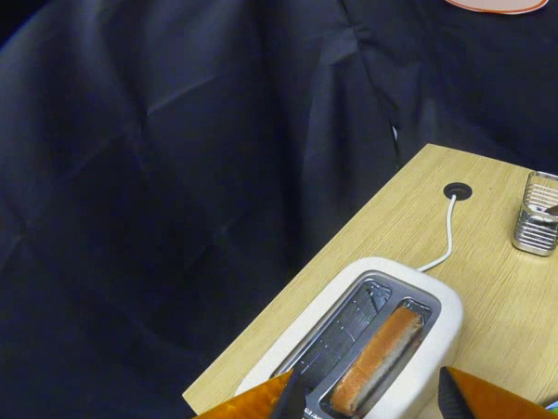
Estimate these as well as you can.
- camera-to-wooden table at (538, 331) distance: 9.8 inches
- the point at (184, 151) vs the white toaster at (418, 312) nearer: The white toaster at (418, 312)
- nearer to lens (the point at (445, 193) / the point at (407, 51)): The point at (445, 193)
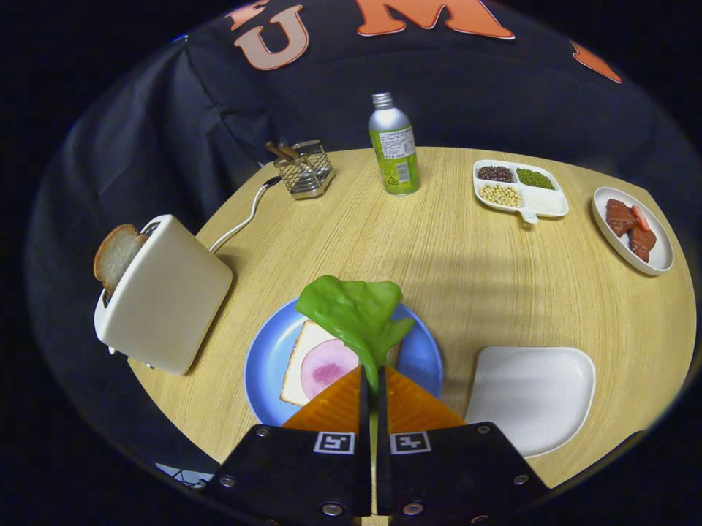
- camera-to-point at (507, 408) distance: 5.6 inches
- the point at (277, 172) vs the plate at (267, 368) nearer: The plate at (267, 368)
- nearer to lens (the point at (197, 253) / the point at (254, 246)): The point at (197, 253)
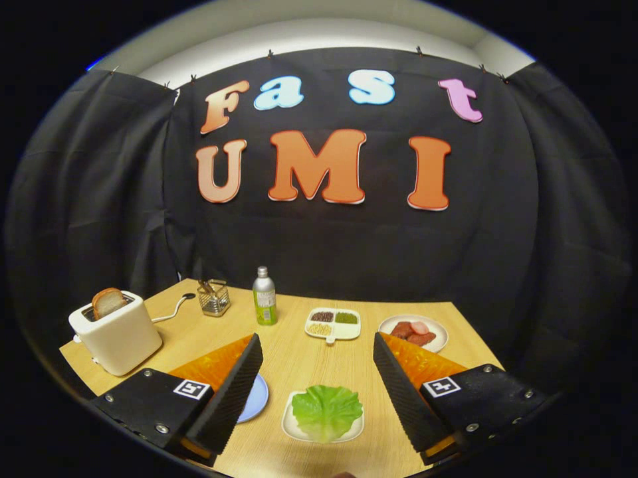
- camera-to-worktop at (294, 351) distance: 17.7 inches
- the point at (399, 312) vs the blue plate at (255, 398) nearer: The blue plate at (255, 398)
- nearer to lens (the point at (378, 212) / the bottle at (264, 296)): The bottle at (264, 296)
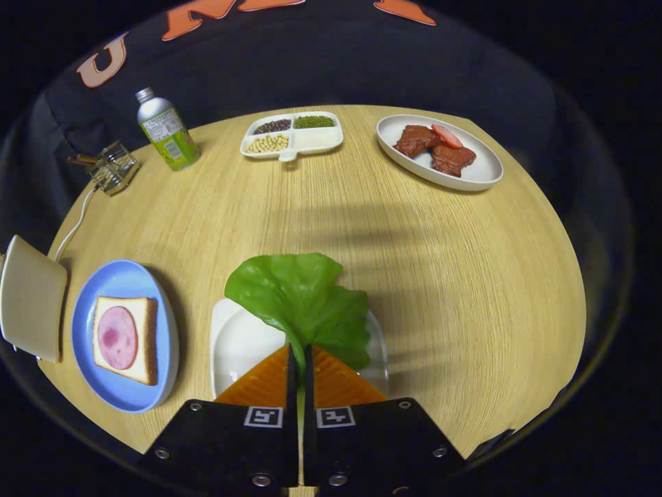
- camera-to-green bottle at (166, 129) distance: 9.1 inches
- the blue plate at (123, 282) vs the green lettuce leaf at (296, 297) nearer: The green lettuce leaf
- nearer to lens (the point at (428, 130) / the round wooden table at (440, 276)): The round wooden table at (440, 276)
